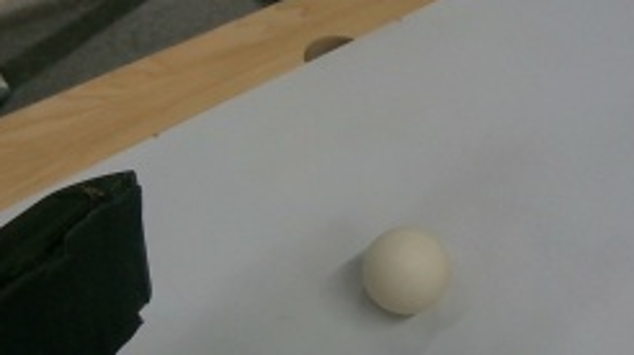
Question: Determine the physical width of the ball. Use m. Just the number.
Answer: 0.041

Question: Please report the distance between the lens and the ball. Use m. Just the number.
Answer: 0.245

